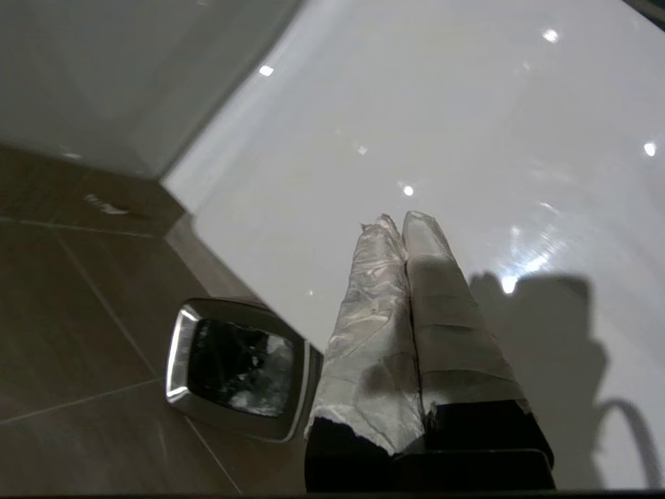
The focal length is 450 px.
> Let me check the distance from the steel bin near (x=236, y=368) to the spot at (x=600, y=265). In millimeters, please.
About 549 millimeters.
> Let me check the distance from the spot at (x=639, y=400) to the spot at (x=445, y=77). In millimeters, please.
About 313 millimeters.
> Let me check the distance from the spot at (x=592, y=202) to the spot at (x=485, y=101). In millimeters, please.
About 126 millimeters.
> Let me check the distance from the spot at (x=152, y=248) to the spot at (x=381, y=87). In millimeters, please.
About 738 millimeters.
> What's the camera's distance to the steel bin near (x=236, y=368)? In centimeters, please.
Roughly 71.4 centimeters.
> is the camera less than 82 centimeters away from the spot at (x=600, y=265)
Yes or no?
Yes.
